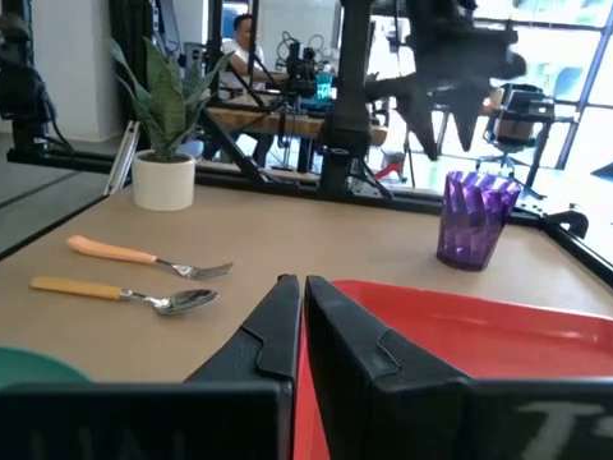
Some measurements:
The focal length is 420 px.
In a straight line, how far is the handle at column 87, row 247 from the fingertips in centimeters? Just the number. 44.4
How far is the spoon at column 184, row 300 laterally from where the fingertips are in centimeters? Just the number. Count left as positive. 9.4
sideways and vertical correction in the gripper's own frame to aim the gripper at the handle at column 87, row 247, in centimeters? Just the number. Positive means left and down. 22.7, 13.7
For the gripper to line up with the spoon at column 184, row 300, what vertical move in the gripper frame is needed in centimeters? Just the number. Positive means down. 15.2
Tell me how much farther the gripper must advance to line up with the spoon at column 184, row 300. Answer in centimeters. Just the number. 25.8
